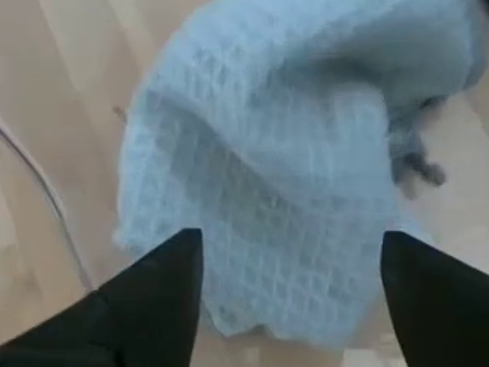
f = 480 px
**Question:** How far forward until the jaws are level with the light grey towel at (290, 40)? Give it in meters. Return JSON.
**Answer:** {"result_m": 0.047}

